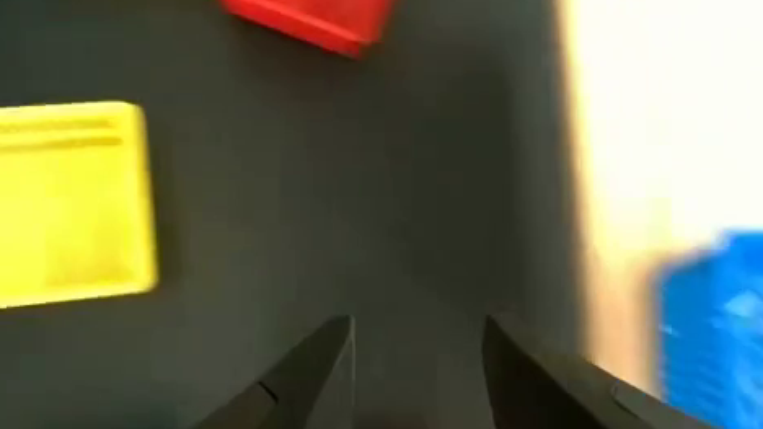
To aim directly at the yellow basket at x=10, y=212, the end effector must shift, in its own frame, down.
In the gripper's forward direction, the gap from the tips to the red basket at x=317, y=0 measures 34 cm.
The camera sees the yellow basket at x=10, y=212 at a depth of 35 cm.
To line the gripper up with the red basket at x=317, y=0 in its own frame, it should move 6 cm left and 9 cm up.
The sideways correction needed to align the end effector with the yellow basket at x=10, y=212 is 26 cm left.
